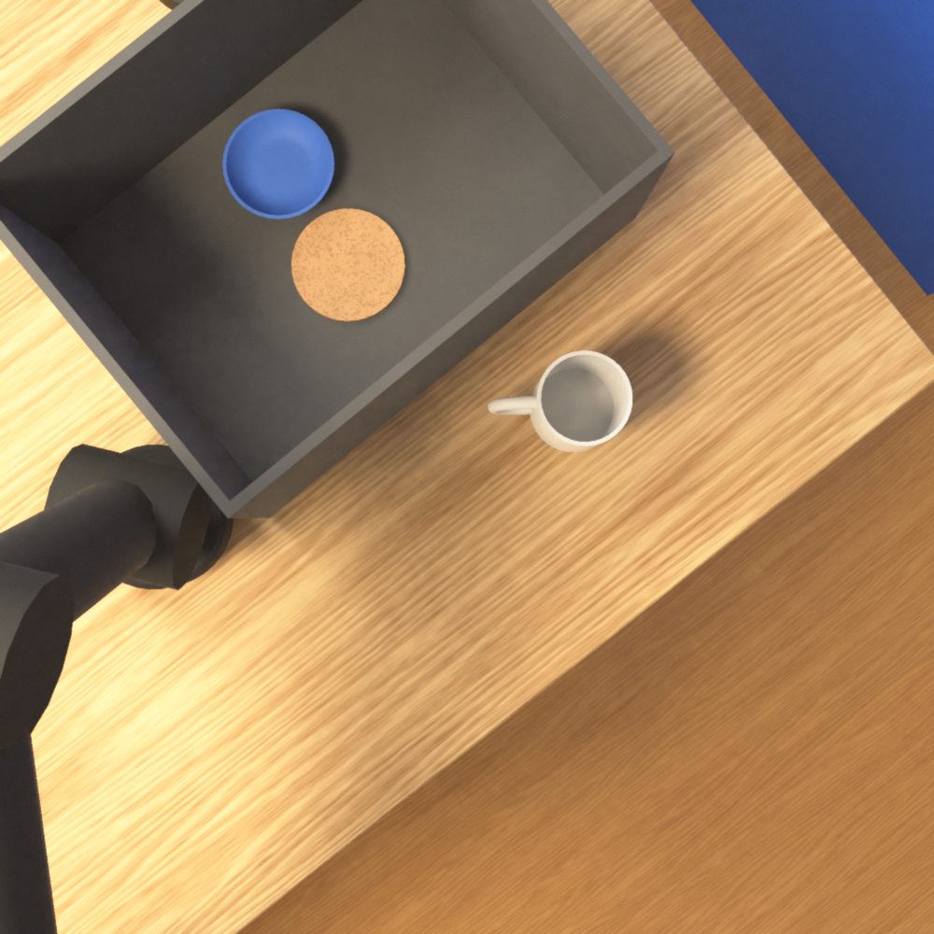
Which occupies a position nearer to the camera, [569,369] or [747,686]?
[569,369]

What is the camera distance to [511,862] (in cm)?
156.5

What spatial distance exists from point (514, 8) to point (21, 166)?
37.4cm

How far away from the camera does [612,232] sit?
90.6cm

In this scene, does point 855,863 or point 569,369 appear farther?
point 855,863

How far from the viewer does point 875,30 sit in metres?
1.294

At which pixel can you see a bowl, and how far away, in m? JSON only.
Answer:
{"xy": [278, 163], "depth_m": 0.931}

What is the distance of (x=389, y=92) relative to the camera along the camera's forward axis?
939 millimetres

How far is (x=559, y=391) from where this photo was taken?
928 millimetres

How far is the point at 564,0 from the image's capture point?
0.947 m

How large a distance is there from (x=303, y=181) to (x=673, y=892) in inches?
44.87

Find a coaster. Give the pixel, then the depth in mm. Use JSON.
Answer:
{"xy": [347, 264], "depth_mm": 928}

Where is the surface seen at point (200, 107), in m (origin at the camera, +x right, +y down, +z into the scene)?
(-0.218, -0.293, 0.902)

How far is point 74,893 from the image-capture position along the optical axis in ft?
2.985

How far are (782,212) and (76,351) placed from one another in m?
0.609

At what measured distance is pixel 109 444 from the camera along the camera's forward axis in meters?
0.926

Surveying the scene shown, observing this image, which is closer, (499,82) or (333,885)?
(499,82)

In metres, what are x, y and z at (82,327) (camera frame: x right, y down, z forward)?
(-0.264, -0.096, 0.760)

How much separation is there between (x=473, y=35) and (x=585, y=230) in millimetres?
263
